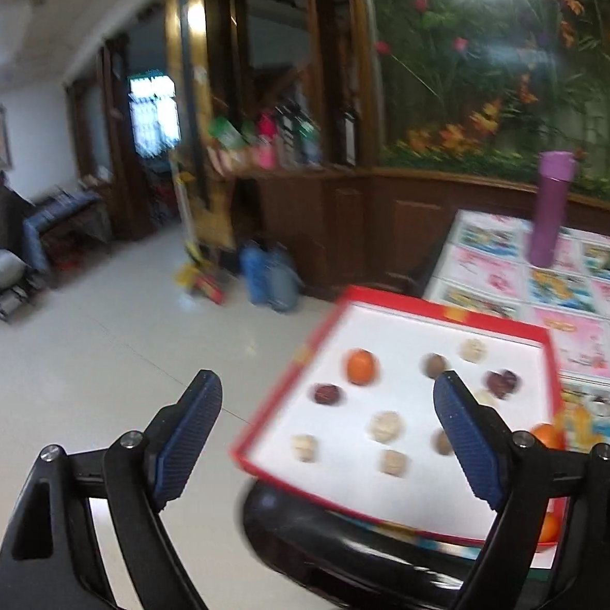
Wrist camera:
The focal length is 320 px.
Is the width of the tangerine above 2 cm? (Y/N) Y.
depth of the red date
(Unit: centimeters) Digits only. 27.2
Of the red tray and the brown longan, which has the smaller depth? brown longan
